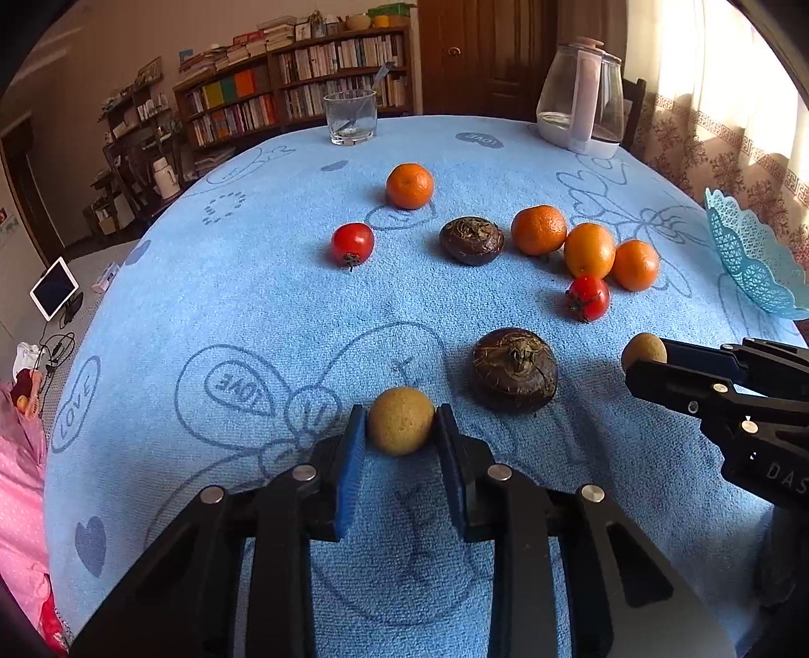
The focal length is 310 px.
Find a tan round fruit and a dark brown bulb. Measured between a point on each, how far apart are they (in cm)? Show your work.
Tan round fruit: pixel (400, 423), depth ≈ 10.9 cm
Dark brown bulb: pixel (513, 370), depth ≈ 12.3 cm
Offset in the image plane ≈ 5.0 cm
Depth offset = 12.3 - 10.9 = 1.4 cm
Straight-line distance = √(offset in the image plane² + depth offset²) = √(5.0² + 1.4²) = 5.2 cm
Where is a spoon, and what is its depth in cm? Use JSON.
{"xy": [383, 73], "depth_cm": 29.9}
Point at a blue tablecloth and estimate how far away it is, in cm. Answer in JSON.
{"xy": [253, 304], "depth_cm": 18.0}
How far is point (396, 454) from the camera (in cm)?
11.2
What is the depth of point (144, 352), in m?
0.154
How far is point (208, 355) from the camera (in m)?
0.155
